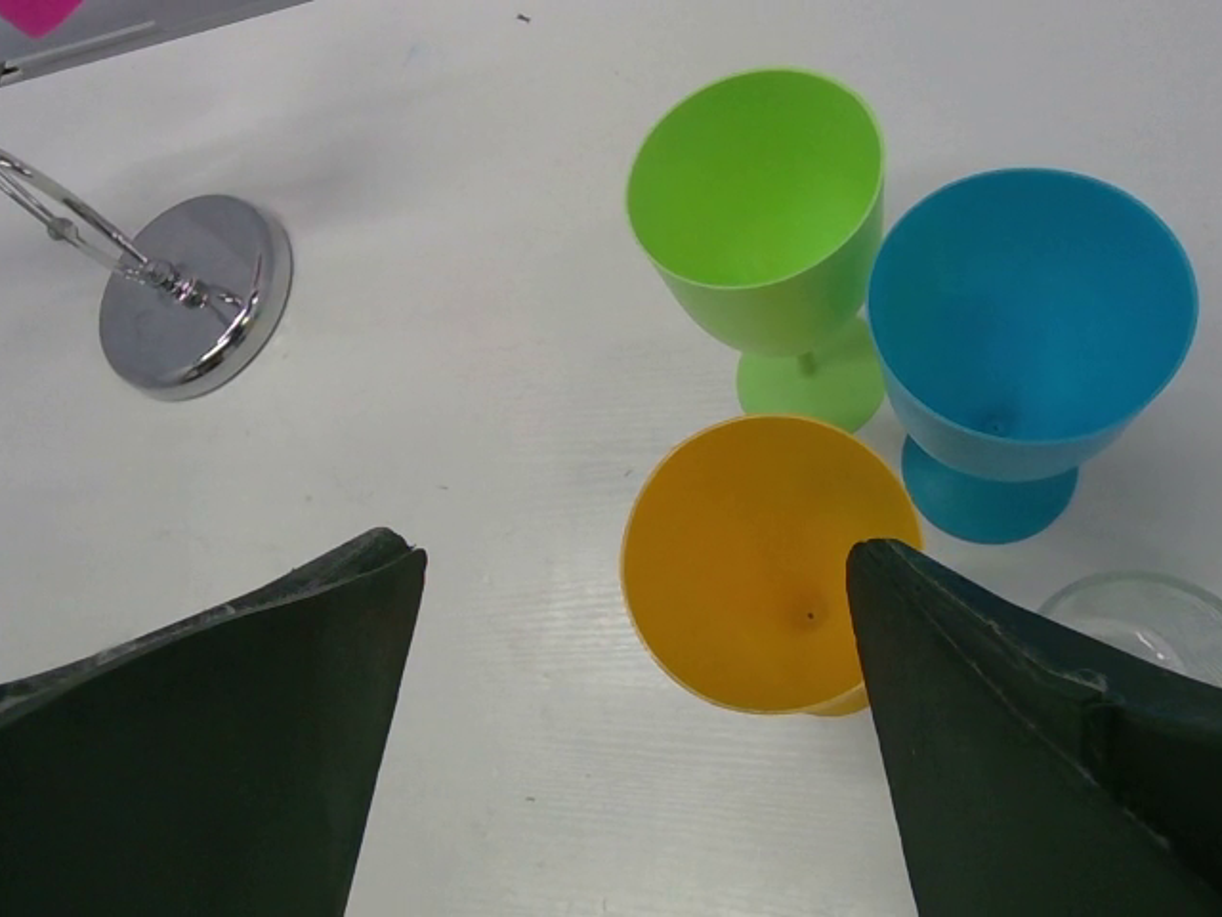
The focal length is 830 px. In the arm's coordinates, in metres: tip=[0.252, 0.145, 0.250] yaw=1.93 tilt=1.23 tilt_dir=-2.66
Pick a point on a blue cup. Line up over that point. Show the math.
Blue cup: at (1030, 281)
Spot straight below the gripper: (787, 651)
Gap right in the picture ≈ 0.094 m
Gap up in the picture ≈ 0.113 m
Picture right, in the arm's axes = (cos(yaw), sin(yaw)) = (cos(1.93), sin(1.93)) = (-0.352, 0.936)
Picture up, in the arm's axes = (-sin(yaw), cos(yaw)) = (-0.936, -0.352)
Move = gap right × picture right + gap up × picture up = 0.094 × (-0.352, 0.936) + 0.113 × (-0.936, -0.352) = (-0.139, 0.048) m
Goal = tip + move = (0.252, 0.145) + (-0.139, 0.048) = (0.113, 0.193) m
Distance to move = √((-0.139)² + 0.048²) = 0.147 m
Already lined up (within 0.02 m)? 0.147 ≥ 0.02, so no
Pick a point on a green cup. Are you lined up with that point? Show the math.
Green cup: at (755, 180)
Spot straight below the gripper: (787, 651)
Gap right in the picture ≈ 0.005 m, ignoring height (the point only appears left of the landing spot because of the viewpoint)
Gap up in the picture ≈ 0.165 m
Picture right, in the arm's axes = (cos(yaw), sin(yaw)) = (cos(1.93), sin(1.93)) = (-0.352, 0.936)
Picture up, in the arm's axes = (-sin(yaw), cos(yaw)) = (-0.936, -0.352)
Move = gap right × picture right + gap up × picture up = 0.005 × (-0.352, 0.936) + 0.165 × (-0.936, -0.352) = (-0.156, -0.053) m
Goal = tip + move = (0.252, 0.145) + (-0.156, -0.053) = (0.096, 0.092) m
Distance to move = √((-0.156)² + (-0.053)²) = 0.165 m
Lined up (within 0.02 m)? 0.165 ≥ 0.02, so no
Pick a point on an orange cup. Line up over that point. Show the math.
Orange cup: at (772, 491)
Spot straight below the gripper: (787, 651)
Gap right in the picture ≈ 0.005 m
Gap up in the picture ≈ 0.047 m
Picture right, in the arm's axes = (cos(yaw), sin(yaw)) = (cos(1.93), sin(1.93)) = (-0.352, 0.936)
Picture up, in the arm's axes = (-sin(yaw), cos(yaw)) = (-0.936, -0.352)
Move = gap right × picture right + gap up × picture up = 0.005 × (-0.352, 0.936) + 0.047 × (-0.936, -0.352) = (-0.046, -0.012) m
Goal = tip + move = (0.252, 0.145) + (-0.046, -0.012) = (0.206, 0.133) m
Distance to move = √((-0.046)² + (-0.012)²) = 0.048 m
Already lined up (within 0.02 m)? 0.048 ≥ 0.02, so no
